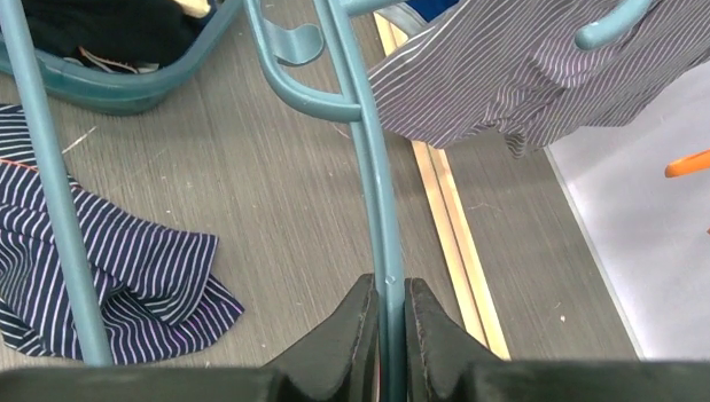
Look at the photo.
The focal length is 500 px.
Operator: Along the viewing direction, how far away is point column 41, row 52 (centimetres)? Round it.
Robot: Approx. 40 centimetres
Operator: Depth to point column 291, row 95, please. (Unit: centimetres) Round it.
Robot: Approx. 14 centimetres
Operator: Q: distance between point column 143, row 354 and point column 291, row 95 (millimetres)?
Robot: Approx. 318 millimetres
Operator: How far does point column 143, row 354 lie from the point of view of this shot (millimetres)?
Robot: Approx. 387 millimetres
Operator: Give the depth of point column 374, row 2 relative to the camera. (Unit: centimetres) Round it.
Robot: Approx. 15 centimetres
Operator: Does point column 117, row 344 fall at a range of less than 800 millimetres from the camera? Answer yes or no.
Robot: Yes
